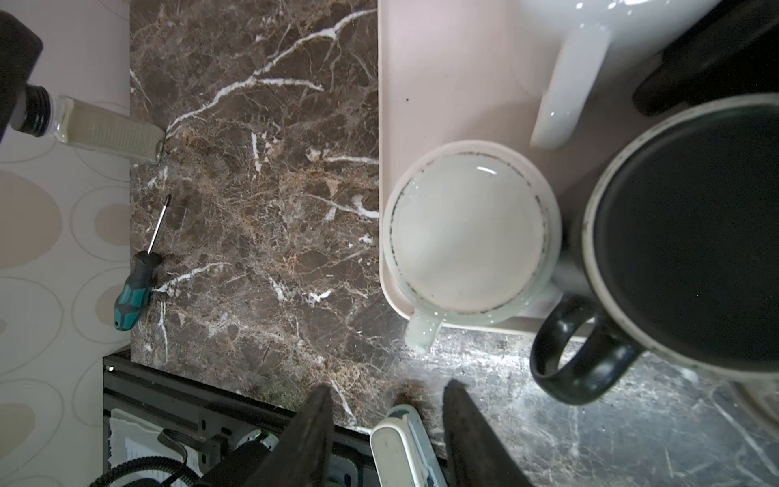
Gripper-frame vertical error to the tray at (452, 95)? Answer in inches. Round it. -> 3 in up
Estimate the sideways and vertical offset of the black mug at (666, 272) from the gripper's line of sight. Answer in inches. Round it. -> 4 in right, then 2 in up
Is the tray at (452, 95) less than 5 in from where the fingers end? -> no
